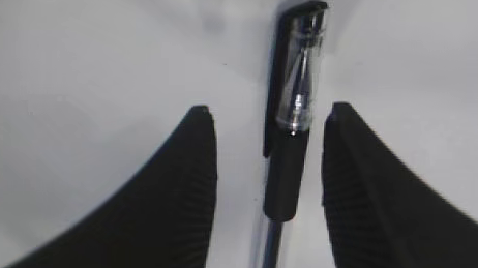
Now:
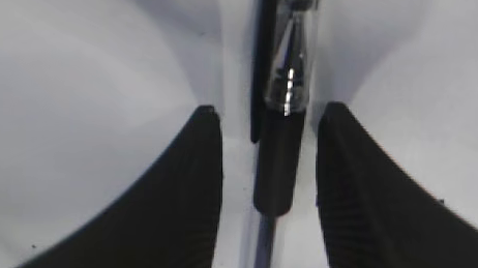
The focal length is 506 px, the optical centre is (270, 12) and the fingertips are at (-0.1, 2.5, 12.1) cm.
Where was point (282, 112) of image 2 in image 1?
[291, 131]
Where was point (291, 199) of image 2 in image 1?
[295, 206]
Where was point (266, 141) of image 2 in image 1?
[276, 157]
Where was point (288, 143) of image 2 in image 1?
[294, 157]
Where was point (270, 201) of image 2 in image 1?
[277, 208]
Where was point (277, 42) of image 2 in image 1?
[288, 72]
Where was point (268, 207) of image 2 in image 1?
[275, 213]
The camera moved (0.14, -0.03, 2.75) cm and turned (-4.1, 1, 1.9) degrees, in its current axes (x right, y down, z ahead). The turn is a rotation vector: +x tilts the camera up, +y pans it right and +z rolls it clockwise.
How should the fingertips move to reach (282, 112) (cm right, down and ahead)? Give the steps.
Same point in image 1: (291, 131)
Lens distortion: small
With the camera's turn undone = (291, 131) rotated by (4.1, -1, -1.9) degrees = (285, 93)
Parallax in y = 93 − 112 = -19 px
Pixels from centre = 93 − 12 = 81 px
Depth = (focal length × move down − pixels from centre × move ahead) / parallax = (506 × (-0.03) − 81 × 2.75) / (-19) = (-15.18 − 222.75) / (-19) = -237.93 / (-19) = 12.5 cm
Right of the camera = (x − centre x) × depth / focal length = (282 − 270) × 12.5 / 506 = 0.3 cm
Down from the camera = (y − centre y) × depth / focal length = (112 − 12) × 12.5 / 506 = 2.5 cm
Offset = (right, down, depth) − fingertips = (0.3, 2.5, 12.5) − (-0.1, 2.5, 12.1) = (0.4, 0.0, 0.4) cm
Between the fingers? yes
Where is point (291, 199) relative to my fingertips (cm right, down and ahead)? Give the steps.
Same point in image 1: (295, 206)
Lens distortion: small
With the camera's turn undone = (295, 206) rotated by (4.1, -1, -1.9) degrees = (291, 165)
Parallax in y = 165 − 199 = -34 px
Pixels from centre = 165 − 12 = 153 px
Depth = (focal length × move down − pixels from centre × move ahead) / parallax = (506 × (-0.03) − 153 × 2.75) / (-34) = (-15.18 − 420.75) / (-34) = -435.93 / (-34) = 12.8 cm
Right of the camera = (x − centre x) × depth / focal length = (291 − 270) × 12.8 / 506 = 0.5 cm
Down from the camera = (y − centre y) × depth / focal length = (199 − 12) × 12.8 / 506 = 4.7 cm
Offset = (right, down, depth) − fingertips = (0.5, 4.7, 12.8) − (-0.1, 2.5, 12.1) = (0.6, 2.2, 0.7) cm
Between the fingers? no
